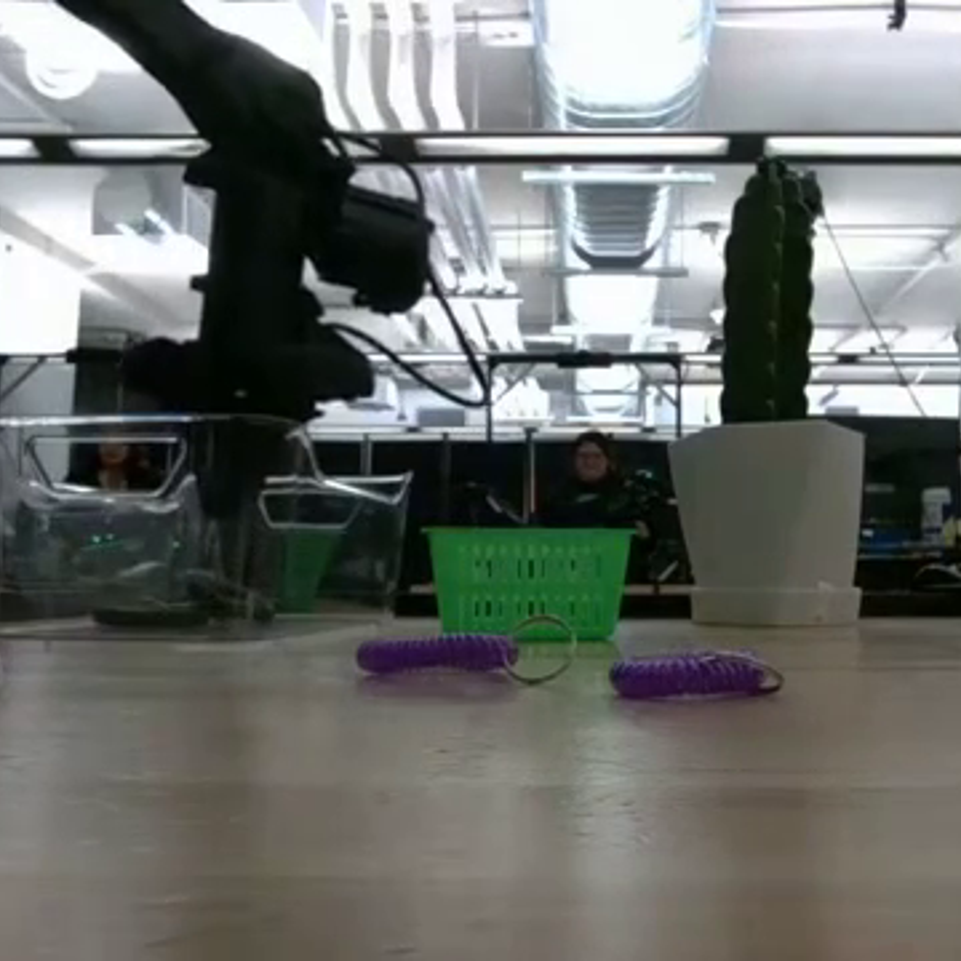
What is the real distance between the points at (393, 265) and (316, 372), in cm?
12.7
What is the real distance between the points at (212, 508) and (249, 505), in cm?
3.1
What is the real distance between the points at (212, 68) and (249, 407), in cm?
20.3
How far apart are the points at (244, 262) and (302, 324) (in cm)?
5.1
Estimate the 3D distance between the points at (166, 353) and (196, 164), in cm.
12.1
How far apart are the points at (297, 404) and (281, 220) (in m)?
0.114
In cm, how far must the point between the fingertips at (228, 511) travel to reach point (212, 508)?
1.3
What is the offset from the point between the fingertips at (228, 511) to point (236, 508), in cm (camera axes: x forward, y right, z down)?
-1.4, 1.1, -0.2
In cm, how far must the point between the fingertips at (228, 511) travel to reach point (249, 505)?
1.8
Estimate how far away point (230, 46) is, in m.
0.522
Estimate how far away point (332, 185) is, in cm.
56.1
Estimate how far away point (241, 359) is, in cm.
53.8
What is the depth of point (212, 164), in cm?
51.7
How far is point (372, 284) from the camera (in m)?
0.576
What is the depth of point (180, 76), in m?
0.518
